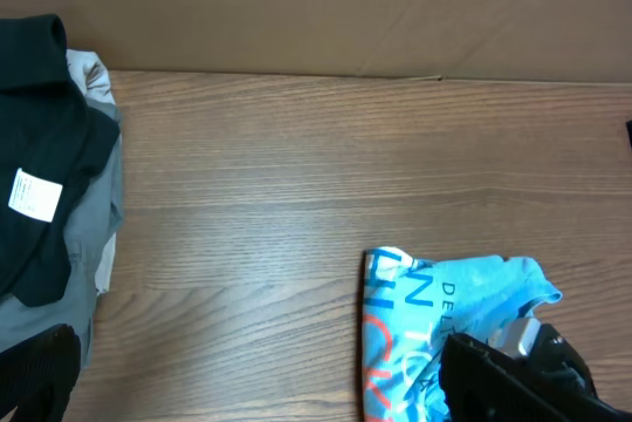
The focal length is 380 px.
The small white tag width? Answer in a sentence. -> The physical width of the small white tag comes out to 0.029 m.
i need the depth for the small white tag
Answer in a sentence. -> The small white tag sits 0.246 m from the camera.
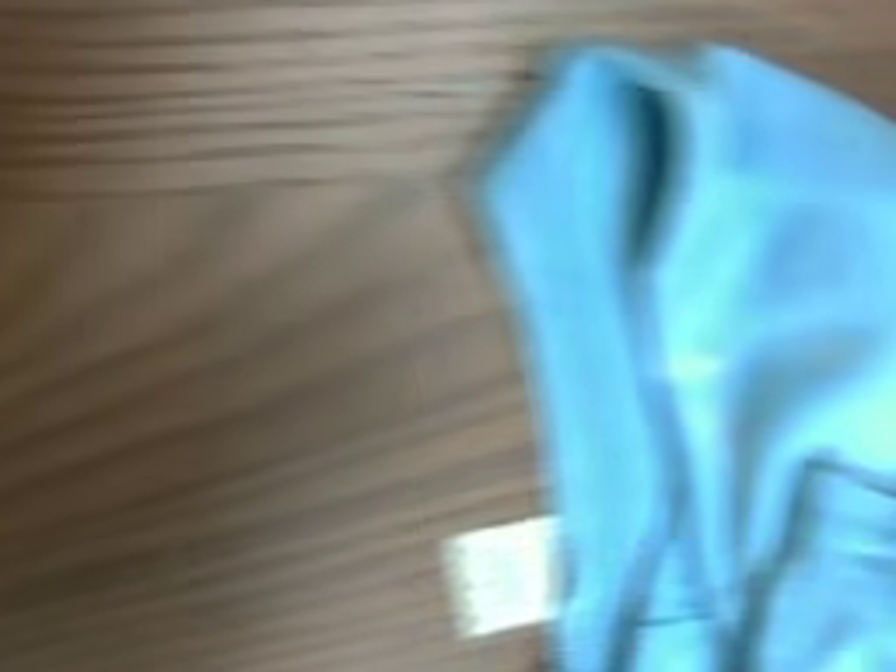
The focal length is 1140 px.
i need the depth for the small white tag
Answer in a sentence. -> The small white tag sits 0.268 m from the camera.
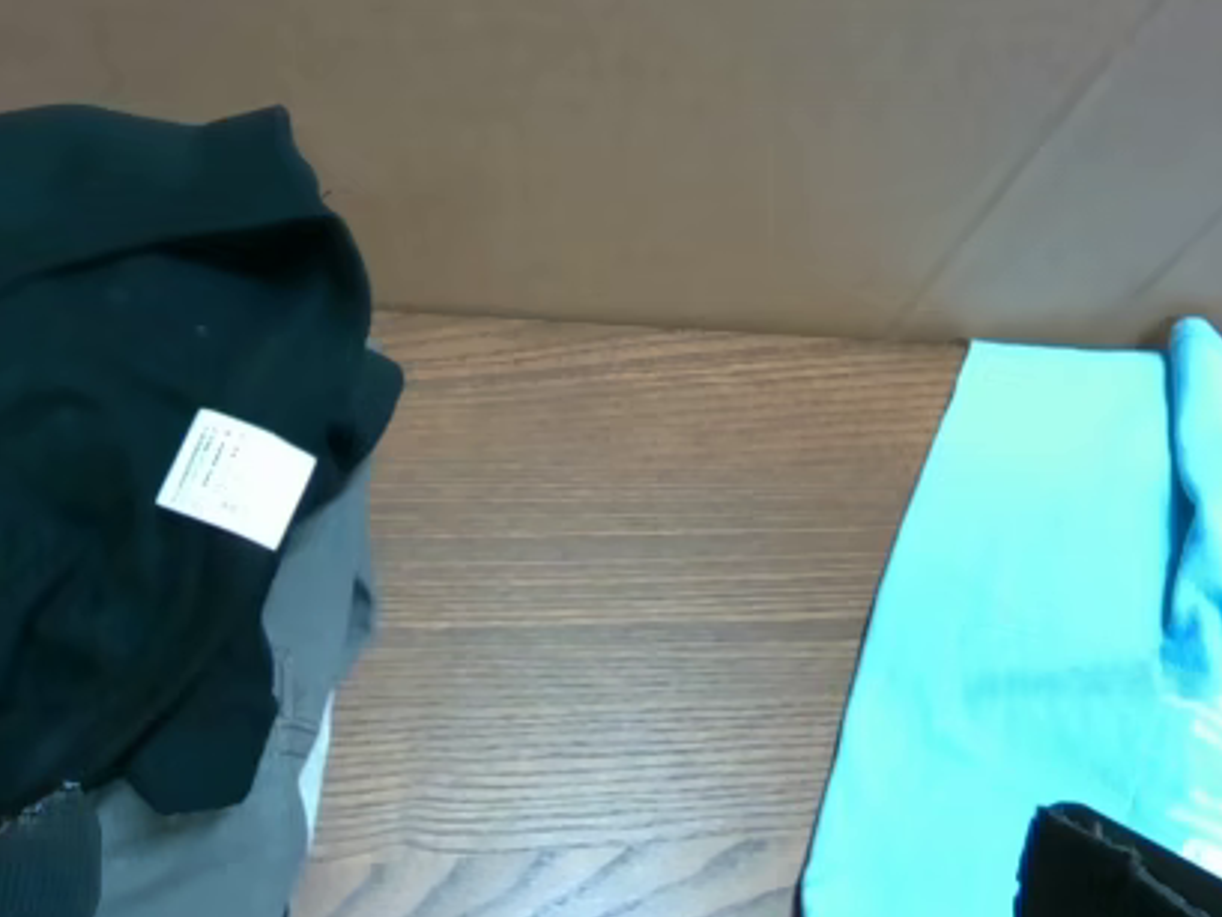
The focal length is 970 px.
i need the depth for the white label at x=240, y=473
Answer in a sentence. -> The white label at x=240, y=473 sits 0.235 m from the camera.
